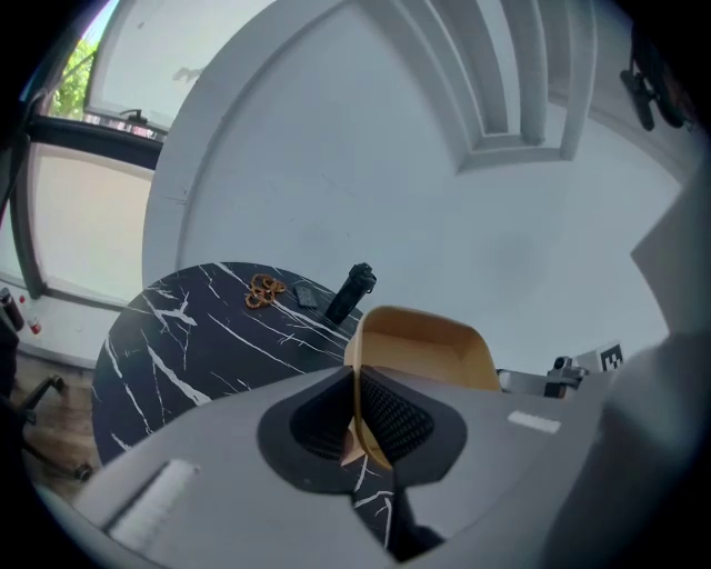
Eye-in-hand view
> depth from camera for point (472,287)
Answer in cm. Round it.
67 cm.
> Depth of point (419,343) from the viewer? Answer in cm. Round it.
16 cm.
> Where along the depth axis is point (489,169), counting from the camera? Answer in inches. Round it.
26 in.
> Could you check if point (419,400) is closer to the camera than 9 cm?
Yes.
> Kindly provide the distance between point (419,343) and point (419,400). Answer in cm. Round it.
10 cm.
